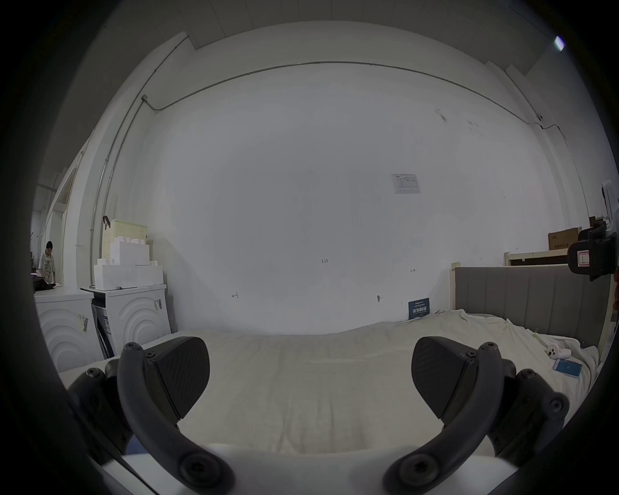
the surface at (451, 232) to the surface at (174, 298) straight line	2.31 metres.
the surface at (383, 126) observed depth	1.25 metres.
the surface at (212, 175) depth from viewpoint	1.30 metres.
